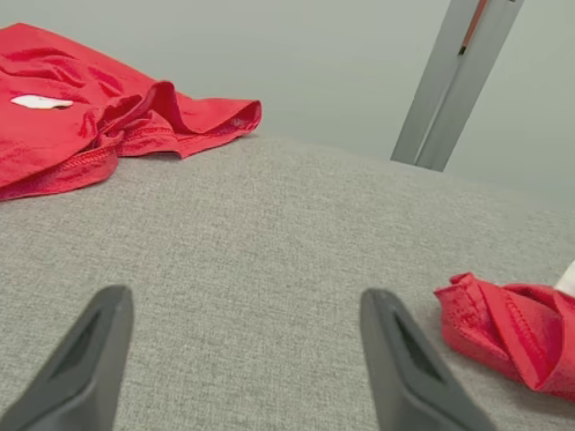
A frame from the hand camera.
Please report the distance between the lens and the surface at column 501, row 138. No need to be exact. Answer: 30 inches
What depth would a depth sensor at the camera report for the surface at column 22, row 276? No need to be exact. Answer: 9 inches
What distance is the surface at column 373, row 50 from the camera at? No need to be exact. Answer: 28 inches
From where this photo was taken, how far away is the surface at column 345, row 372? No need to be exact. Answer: 9 inches
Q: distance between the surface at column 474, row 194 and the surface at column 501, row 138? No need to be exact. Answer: 14 inches
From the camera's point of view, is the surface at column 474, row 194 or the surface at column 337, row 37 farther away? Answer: the surface at column 337, row 37
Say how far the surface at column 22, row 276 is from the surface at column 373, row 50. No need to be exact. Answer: 23 inches
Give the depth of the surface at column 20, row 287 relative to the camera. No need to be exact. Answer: 9 inches
